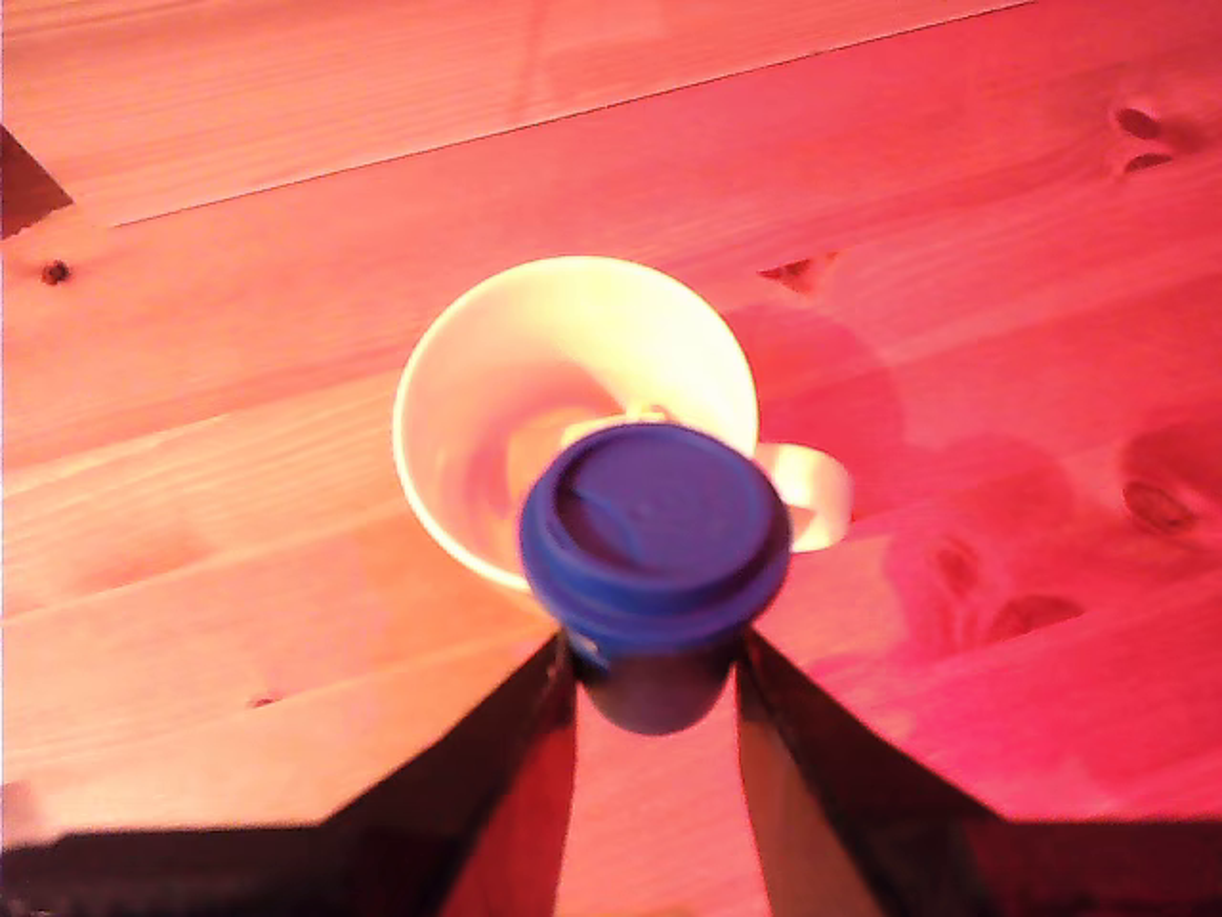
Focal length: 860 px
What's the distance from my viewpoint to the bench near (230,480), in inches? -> 10.5 in.
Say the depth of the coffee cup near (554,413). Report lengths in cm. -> 25.7 cm.
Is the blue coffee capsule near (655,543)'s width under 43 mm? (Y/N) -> Y.
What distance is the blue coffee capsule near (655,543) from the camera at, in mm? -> 92 mm.
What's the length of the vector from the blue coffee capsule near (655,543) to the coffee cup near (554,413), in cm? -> 16.8 cm.
